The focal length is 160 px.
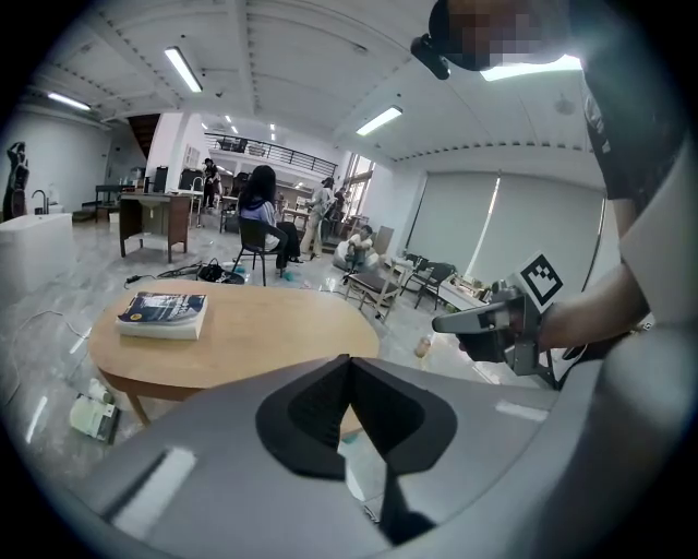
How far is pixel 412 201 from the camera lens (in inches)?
143.39

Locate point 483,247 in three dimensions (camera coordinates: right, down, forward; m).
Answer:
(2.352, -0.494, 2.375)

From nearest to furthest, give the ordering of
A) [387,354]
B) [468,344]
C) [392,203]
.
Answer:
[468,344] < [387,354] < [392,203]

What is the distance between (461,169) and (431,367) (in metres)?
3.655

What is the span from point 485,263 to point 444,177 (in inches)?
84.85

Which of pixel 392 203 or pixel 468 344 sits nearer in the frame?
pixel 468 344

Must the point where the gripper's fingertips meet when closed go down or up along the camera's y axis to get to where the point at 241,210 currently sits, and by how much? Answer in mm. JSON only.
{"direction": "up", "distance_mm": 611}

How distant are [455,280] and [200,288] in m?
3.310

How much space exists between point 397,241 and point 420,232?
0.623m

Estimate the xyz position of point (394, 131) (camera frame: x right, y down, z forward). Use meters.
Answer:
(0.949, -2.975, 2.695)

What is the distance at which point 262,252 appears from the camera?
4.756 ft

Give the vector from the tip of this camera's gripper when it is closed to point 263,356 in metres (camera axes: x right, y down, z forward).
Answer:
(-0.235, 0.163, 0.278)

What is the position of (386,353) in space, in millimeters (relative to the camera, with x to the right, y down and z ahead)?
(304, 616, 1220)

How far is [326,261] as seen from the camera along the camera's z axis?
320.8 cm

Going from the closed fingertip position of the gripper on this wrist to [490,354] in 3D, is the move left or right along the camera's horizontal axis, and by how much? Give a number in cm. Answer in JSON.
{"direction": "right", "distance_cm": 21.2}

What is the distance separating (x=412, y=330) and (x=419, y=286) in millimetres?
1493

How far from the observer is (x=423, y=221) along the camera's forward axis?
3.598 m

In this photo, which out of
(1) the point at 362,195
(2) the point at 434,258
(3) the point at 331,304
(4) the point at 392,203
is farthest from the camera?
(1) the point at 362,195

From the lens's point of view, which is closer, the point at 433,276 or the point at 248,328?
the point at 248,328

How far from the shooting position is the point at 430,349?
4.614 ft

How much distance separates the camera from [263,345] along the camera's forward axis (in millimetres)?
423

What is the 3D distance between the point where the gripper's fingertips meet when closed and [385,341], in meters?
1.396

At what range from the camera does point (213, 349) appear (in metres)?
0.341

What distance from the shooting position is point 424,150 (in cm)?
302.8

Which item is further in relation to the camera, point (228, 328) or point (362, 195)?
point (362, 195)

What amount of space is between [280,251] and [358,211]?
4.425 meters

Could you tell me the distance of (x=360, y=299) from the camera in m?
1.994
